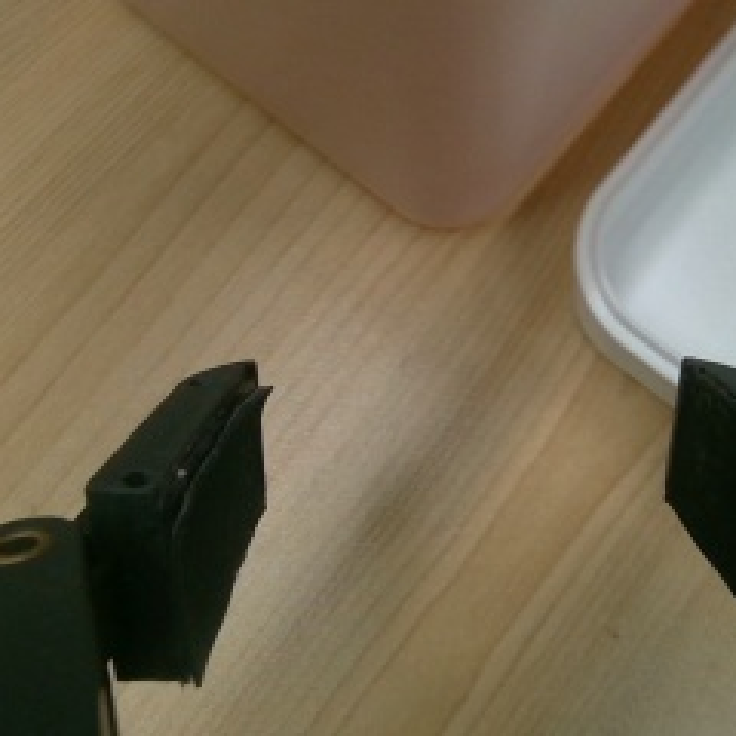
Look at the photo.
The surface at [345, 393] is 0.0 cm above the table.
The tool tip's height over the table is 5.3 cm.
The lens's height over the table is 16.5 cm.
